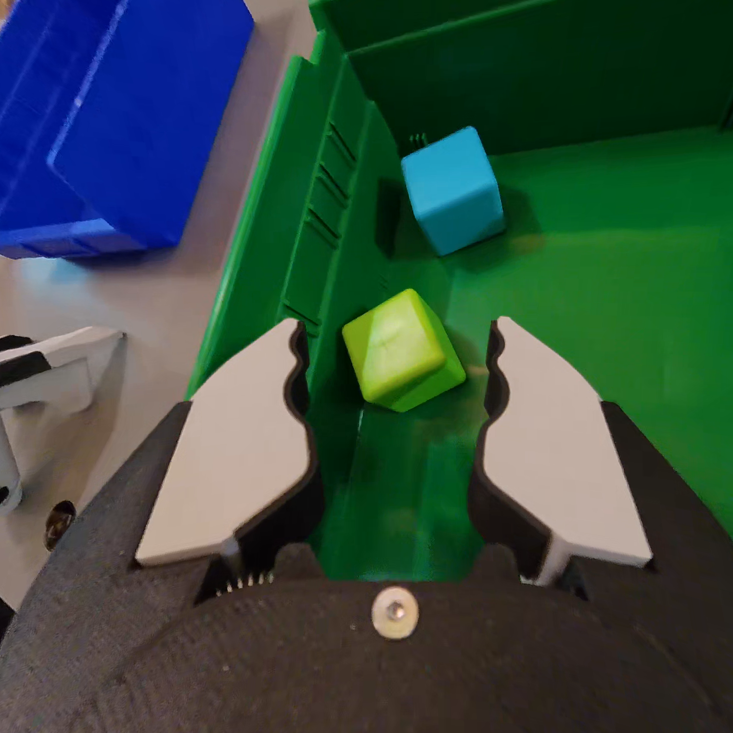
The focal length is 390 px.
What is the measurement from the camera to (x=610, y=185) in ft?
0.617

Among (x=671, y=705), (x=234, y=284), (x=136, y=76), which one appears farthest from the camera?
(x=136, y=76)

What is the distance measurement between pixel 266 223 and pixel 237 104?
0.965 ft

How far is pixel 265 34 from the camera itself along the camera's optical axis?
38.0cm

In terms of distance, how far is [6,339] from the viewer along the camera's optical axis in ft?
1.192

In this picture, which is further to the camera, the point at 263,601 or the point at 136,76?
the point at 136,76

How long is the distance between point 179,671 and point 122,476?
0.040 m

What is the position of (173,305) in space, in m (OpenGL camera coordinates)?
(-0.155, 0.051, -0.330)

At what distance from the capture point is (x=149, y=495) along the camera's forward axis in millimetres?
74

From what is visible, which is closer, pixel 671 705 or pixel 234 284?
pixel 671 705

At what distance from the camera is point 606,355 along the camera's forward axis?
0.171 m

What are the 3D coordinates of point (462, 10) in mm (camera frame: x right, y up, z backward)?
(43, 157, -160)

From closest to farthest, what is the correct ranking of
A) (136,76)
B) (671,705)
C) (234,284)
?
(671,705), (234,284), (136,76)

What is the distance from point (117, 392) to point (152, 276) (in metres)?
0.102

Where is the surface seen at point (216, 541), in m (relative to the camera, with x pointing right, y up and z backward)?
(-0.023, -0.028, -0.066)

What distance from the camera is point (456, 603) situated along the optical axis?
51mm

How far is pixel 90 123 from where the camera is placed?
27.1cm

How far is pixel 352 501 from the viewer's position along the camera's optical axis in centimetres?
21.3

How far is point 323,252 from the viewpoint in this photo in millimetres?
189

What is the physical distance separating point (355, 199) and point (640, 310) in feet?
0.495

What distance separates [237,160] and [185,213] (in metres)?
0.065

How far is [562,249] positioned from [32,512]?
0.427 meters
